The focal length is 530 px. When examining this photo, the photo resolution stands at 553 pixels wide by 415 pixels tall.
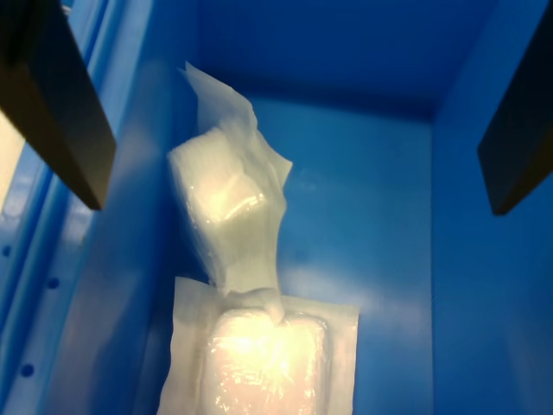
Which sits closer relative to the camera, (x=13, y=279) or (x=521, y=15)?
(x=13, y=279)

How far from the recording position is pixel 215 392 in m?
0.205

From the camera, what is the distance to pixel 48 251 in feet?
0.427

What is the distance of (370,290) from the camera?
25.2 centimetres

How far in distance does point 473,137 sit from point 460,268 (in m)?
0.057

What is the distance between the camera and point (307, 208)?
268 millimetres

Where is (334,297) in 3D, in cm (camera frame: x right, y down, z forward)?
(2.6, 4.3, 24.9)

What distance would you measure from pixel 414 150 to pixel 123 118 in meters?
0.180

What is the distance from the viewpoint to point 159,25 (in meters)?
0.177

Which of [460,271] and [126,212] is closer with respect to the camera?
[126,212]

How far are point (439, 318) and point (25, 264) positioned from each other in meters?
0.176

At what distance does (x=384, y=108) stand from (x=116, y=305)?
0.188 metres

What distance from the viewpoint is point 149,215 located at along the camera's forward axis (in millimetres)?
199

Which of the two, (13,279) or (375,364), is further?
(375,364)

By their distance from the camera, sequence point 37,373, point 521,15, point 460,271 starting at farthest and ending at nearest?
point 460,271
point 521,15
point 37,373

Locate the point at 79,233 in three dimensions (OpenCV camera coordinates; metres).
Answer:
(-0.050, 0.007, 0.134)

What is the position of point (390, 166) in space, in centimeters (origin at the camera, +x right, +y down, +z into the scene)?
(5.9, -2.1, 28.2)

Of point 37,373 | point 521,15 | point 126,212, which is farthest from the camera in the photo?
point 521,15

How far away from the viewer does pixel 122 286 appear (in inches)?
6.79

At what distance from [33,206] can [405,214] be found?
185mm

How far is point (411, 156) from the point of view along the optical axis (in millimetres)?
285

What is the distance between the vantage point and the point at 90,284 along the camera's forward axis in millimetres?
139

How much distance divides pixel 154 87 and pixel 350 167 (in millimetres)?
130
